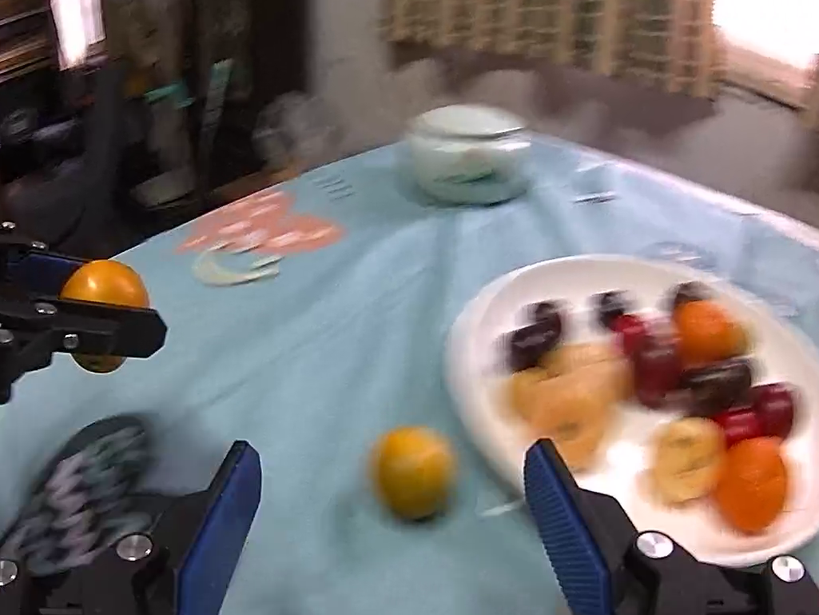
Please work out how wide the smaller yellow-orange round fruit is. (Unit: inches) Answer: The breadth of the smaller yellow-orange round fruit is about 1.5 inches.
